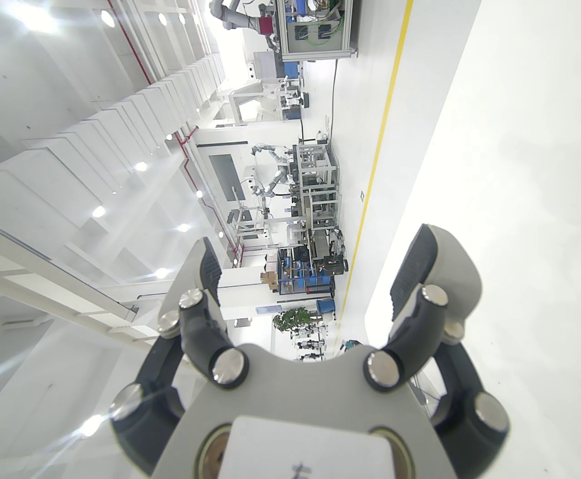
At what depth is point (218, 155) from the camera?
19.819ft

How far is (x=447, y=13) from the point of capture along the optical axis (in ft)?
3.654

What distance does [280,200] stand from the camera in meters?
5.021

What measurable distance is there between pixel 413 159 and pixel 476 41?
148.4 cm

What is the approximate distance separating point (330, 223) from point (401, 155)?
3328mm

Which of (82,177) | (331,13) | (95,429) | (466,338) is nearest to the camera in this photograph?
(466,338)

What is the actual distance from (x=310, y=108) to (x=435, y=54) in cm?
535.6

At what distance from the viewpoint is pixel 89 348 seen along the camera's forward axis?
3880 mm

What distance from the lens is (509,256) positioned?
21.5 cm

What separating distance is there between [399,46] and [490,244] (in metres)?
2.042

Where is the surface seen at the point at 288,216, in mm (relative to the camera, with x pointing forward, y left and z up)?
(5211, 510, 190)

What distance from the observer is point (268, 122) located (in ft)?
18.668

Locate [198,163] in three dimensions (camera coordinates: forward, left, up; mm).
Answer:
(5817, 3175, 1750)

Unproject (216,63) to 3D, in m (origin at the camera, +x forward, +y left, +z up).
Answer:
(5.422, 2.460, 4.318)

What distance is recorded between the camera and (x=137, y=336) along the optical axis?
4.782m

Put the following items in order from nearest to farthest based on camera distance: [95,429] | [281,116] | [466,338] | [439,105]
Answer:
[466,338]
[439,105]
[95,429]
[281,116]

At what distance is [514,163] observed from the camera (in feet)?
0.659

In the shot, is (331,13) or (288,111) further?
(288,111)

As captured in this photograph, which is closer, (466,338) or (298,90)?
(466,338)

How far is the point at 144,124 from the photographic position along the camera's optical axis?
372.1 centimetres

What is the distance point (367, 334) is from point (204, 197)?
6.696 meters

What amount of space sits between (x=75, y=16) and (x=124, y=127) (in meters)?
1.792

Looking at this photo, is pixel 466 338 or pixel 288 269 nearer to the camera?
pixel 466 338
